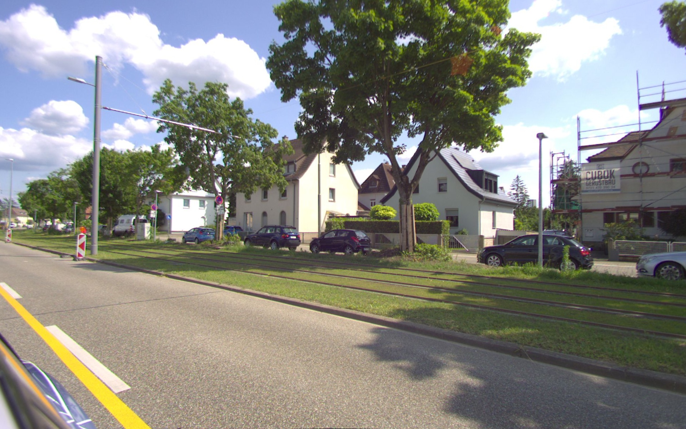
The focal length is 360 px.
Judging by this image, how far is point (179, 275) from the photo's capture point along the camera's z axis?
10.8m

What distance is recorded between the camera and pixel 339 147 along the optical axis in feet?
69.7

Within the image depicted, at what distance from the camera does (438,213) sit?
27121 mm

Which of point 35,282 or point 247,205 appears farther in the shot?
point 247,205

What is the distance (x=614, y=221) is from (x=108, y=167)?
4350cm

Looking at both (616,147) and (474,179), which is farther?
(474,179)

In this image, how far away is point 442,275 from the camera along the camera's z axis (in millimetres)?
11624

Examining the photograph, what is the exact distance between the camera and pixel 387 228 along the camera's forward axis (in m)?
26.7

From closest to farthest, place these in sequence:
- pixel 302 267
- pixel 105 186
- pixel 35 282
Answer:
pixel 35 282, pixel 302 267, pixel 105 186

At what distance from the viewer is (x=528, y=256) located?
13225 mm

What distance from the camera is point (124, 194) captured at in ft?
142

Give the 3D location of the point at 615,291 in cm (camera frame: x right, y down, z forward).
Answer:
(687, 187, 882)

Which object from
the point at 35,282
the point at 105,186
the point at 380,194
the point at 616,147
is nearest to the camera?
the point at 35,282

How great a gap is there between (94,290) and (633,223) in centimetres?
2760

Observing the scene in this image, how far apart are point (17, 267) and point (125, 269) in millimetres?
4079

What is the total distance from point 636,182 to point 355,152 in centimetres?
1752

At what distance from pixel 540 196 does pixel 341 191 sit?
3251 cm

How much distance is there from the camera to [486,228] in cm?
2917

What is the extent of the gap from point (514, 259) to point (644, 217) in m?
14.1

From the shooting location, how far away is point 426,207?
27209mm

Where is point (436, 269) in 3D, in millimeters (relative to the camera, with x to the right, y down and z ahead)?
(3651, 2027, 13237)

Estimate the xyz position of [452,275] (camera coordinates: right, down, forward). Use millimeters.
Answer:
(3832, 1995, 11846)

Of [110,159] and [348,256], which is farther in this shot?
[110,159]
